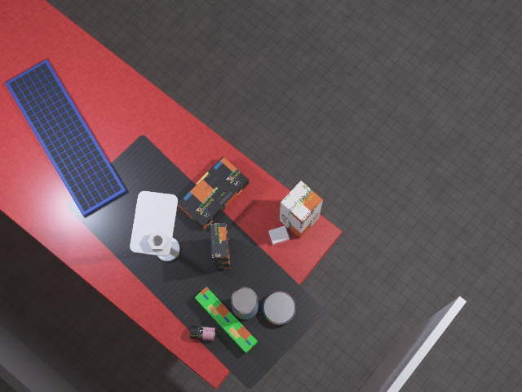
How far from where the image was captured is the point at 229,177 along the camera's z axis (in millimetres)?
2490

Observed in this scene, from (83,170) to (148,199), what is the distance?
1.315 ft

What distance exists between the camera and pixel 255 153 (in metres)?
3.483

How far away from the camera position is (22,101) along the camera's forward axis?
8.443 feet

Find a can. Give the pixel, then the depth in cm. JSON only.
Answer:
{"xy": [279, 308], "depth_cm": 241.7}

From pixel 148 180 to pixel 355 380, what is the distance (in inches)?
46.57

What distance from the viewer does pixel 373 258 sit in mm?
3387

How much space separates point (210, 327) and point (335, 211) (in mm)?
1119

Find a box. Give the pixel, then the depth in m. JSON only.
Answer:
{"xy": [226, 320], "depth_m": 2.407}

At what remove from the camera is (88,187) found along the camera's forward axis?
8.251ft

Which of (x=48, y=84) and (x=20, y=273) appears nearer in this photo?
(x=48, y=84)

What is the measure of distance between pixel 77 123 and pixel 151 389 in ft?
3.691

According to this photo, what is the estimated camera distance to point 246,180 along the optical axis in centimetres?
248.8

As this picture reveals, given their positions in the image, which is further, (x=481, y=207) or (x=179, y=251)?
(x=481, y=207)

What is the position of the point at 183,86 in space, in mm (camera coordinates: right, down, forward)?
(-285, -403, 3546)

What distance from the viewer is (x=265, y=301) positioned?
2422mm

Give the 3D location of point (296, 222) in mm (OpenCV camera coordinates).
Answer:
(87, 65, 2363)

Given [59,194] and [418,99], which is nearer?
[59,194]

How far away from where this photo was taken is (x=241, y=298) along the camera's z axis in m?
2.337
